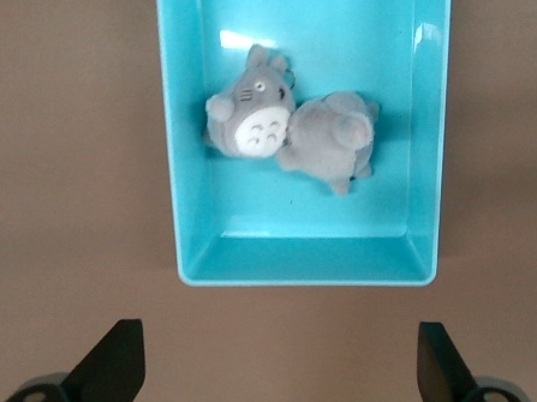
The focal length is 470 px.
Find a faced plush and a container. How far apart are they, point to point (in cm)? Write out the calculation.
Faced plush: pixel (248, 114), depth ≈ 42.6 cm
Container: pixel (175, 143), depth ≈ 42.1 cm
Difference across the image ≈ 7.0 cm
Depth difference = 42.6 − 42.1 = 0.5 cm
Distance = √(difference across the image² + depth difference²) = √(7.0² + 0.5²) = 7.0 cm
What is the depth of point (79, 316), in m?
0.560
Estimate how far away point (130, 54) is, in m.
0.491
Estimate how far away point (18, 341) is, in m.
0.569
